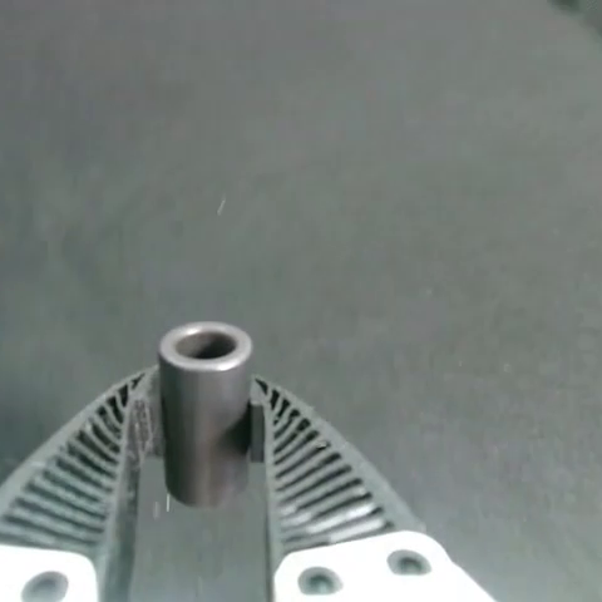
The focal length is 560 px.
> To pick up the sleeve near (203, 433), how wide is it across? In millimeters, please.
18mm
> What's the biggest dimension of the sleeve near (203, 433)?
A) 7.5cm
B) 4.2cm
B
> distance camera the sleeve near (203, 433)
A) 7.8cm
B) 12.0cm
B
